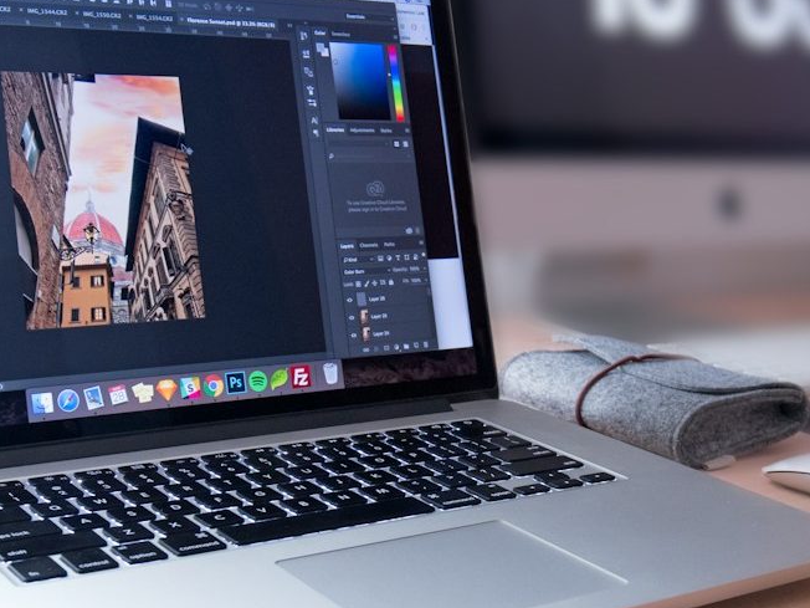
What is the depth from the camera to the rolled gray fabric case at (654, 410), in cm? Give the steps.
Edges: (506, 363), (789, 437)
Actual size across the view ≈ 16.8 cm
Size in the image = √((789 − 506)² + (437 − 363)²) = 293 px
Focal length ≈ 1320 px
Depth = focal length × actual size / size in the image = 1320 × 16.8 / 293 = 75.7 cm
